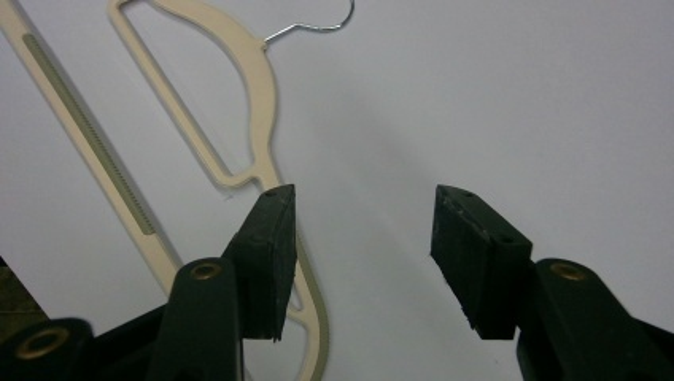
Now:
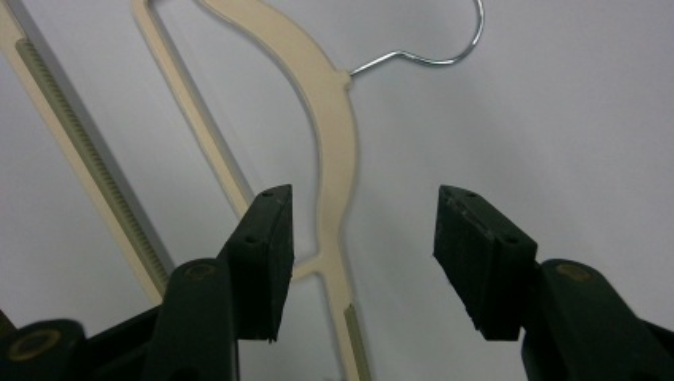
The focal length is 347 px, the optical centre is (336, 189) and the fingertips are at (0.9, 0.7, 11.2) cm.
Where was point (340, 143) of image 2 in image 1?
[263, 86]
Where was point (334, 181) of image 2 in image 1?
[260, 108]
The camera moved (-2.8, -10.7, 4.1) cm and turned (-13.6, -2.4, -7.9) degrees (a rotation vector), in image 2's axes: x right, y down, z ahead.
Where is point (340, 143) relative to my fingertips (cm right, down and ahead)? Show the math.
In image 1: (263, 86)
Lens distortion: small
Without the rotation = (263, 86) rotated by (13.6, 2.4, 7.9) degrees = (293, -20)
Shift in y = -20 - 143 = -163 px
Pixels from centre = -20 - 189 = -209 px
Depth = (focal length * move down - pixels from centre * move ahead) / shift = (347 * (-10.7) - (-209) * 4.1) / (-163) = (-3712.9 - (-856.9)) / (-163) = -2856 / (-163) = 17.5 cm
Right of the camera = (x - centre x) * depth / focal length = (340 - 336) * 17.5 / 347 = 0.2 cm
Down from the camera = (y - centre y) * depth / focal length = (143 - 189) * 17.5 / 347 = -2.3 cm
Offset = (right, down, depth) - fingertips = (0.2, -2.3, 17.5) - (0.9, 0.7, 11.2) = (-0.7, -3.0, 6.3) cm
Is that point where the fingertips would close? no
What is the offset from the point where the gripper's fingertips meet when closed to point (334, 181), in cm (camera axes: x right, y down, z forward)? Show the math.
In image 1: (260, 108)
Lens distortion: small
Without the rotation = (260, 108) rotated by (13.6, 2.4, 7.9) degrees = (288, 6)
Shift in y = 6 - 181 = -175 px
Pixels from centre = 6 - 189 = -183 px
Depth = (focal length * move down - pixels from centre * move ahead) / shift = (347 * (-10.7) - (-183) * 4.1) / (-175) = (-3712.9 - (-750.3)) / (-175) = -2962.6 / (-175) = 16.9 cm
Right of the camera = (x - centre x) * depth / focal length = (334 - 336) * 16.9 / 347 = -0.1 cm
Down from the camera = (y - centre y) * depth / focal length = (181 - 189) * 16.9 / 347 = -0.4 cm
Offset = (right, down, depth) - fingertips = (-0.1, -0.4, 16.9) - (0.9, 0.7, 11.2) = (-1.0, -1.1, 5.7) cm
Is that point where the fingertips would close? no
